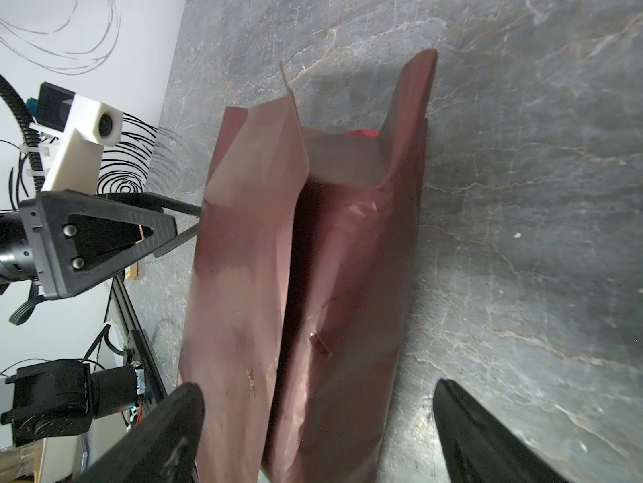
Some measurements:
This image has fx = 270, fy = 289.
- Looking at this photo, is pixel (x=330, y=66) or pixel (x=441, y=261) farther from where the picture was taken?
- Pixel (x=330, y=66) sits farther back.
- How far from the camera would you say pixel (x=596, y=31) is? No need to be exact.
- That's 13 cm.
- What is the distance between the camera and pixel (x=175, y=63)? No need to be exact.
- Looks like 51 cm.
